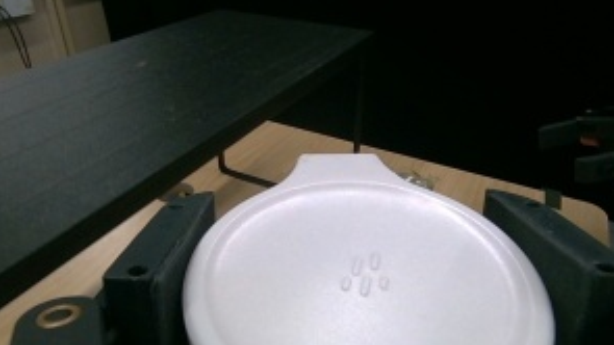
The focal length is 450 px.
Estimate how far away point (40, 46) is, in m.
1.437
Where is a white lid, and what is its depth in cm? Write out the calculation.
Position in the image: (365, 300)
Opposite edges: (184, 299), (548, 299)
Apparent span = 548 - 184 = 364 px
Actual span ≈ 5.9 cm
Distance = focal length · actual span / apparent span = 450 · 5.9 / 364 = 7.3 cm
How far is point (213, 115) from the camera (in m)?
0.307
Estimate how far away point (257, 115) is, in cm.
32.2
